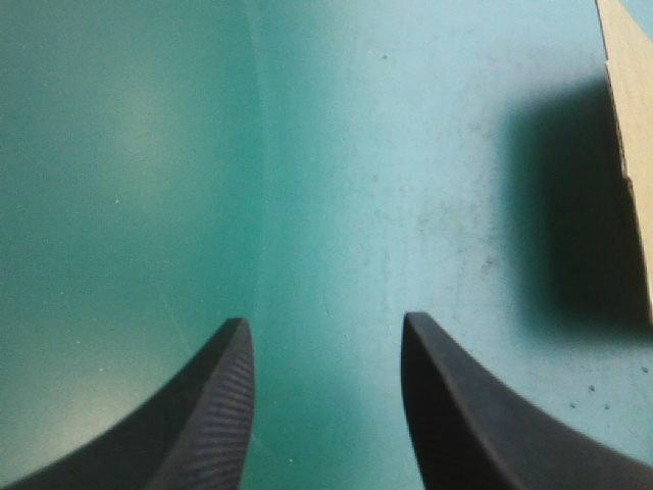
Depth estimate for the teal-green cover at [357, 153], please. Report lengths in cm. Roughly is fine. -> The distance from the camera to the teal-green cover at [357, 153] is 31 centimeters.
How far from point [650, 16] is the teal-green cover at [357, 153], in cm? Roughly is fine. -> The direct distance between the teal-green cover at [357, 153] and point [650, 16] works out to 23 centimeters.
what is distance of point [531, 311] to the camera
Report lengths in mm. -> In camera coordinates, point [531, 311] has a depth of 275 millimeters.
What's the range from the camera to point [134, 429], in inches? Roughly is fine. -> From the viewpoint of this photo, point [134, 429] is 3 inches away.
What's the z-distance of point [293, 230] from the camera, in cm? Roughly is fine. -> The range from the camera to point [293, 230] is 29 centimeters.
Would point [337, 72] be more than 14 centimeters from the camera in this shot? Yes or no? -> Yes
